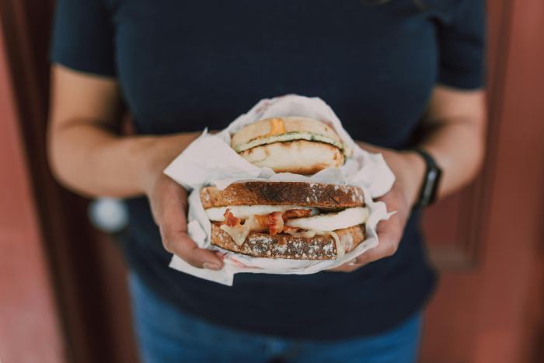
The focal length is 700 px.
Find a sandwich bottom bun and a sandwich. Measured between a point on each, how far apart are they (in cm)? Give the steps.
Sandwich bottom bun: pixel (291, 243), depth ≈ 56.9 cm
Sandwich: pixel (287, 218), depth ≈ 59.2 cm
Gap across the image ≈ 1.9 cm
Depth gap = 59.2 − 56.9 = 2.3 cm
Distance = √(gap across the image² + depth gap²) = √(1.9² + 2.3²) = 3.0 cm
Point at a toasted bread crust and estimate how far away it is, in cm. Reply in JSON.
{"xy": [283, 195], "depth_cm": 57.1}
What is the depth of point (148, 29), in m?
0.67
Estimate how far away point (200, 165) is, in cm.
59.8
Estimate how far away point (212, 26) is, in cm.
65.3
